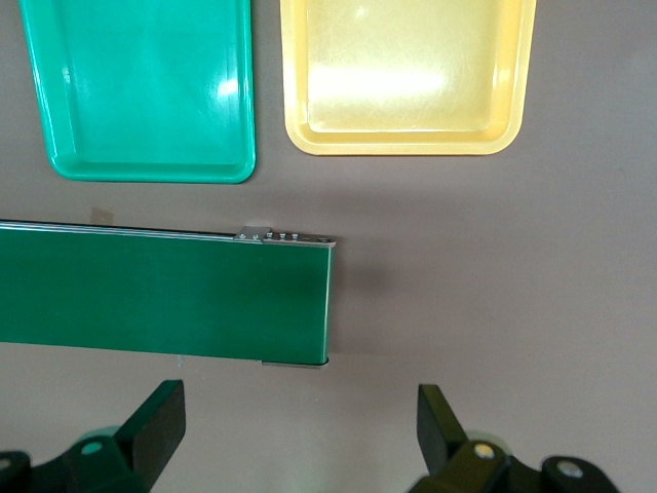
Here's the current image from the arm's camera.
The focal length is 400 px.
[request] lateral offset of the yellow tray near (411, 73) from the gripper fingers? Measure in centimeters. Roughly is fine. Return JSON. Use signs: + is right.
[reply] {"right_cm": 11}
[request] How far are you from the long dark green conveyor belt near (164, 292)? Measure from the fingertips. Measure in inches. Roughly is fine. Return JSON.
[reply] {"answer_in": 14}
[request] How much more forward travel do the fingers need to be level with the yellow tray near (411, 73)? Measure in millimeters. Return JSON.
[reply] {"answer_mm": 317}
